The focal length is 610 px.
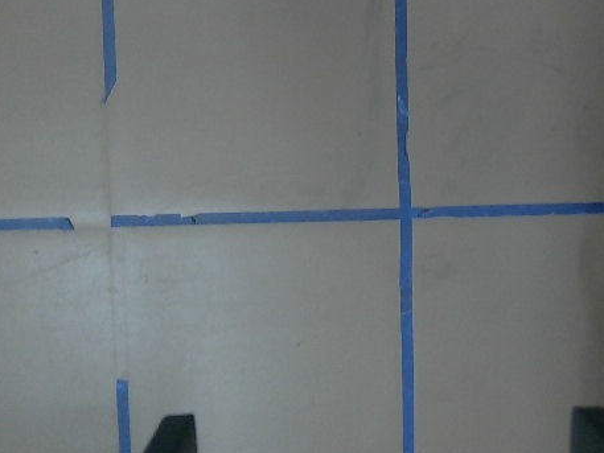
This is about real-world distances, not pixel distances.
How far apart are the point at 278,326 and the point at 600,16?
0.371 meters

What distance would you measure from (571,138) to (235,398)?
0.358 m

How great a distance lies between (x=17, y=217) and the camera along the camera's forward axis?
0.533m

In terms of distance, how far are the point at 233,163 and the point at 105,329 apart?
18.0cm

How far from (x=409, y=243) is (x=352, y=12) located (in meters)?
0.197

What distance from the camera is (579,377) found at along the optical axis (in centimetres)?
51.6

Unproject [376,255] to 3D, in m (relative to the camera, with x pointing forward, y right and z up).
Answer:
(0.517, 0.062, -0.024)

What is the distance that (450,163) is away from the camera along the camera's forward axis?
50.5 cm

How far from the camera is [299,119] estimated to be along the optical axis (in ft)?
1.670

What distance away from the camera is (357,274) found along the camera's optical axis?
0.520 meters

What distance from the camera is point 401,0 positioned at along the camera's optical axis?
0.494 meters

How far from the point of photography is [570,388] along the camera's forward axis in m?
0.518

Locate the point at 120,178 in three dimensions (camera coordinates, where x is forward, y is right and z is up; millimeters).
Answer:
(523, -152, 40)

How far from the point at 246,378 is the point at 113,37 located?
1.008 feet

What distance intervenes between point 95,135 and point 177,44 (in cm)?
10.2

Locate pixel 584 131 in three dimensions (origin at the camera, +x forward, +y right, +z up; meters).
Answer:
(0.495, 0.234, 0.079)

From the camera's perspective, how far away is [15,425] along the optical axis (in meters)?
0.552

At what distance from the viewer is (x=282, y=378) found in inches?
20.98
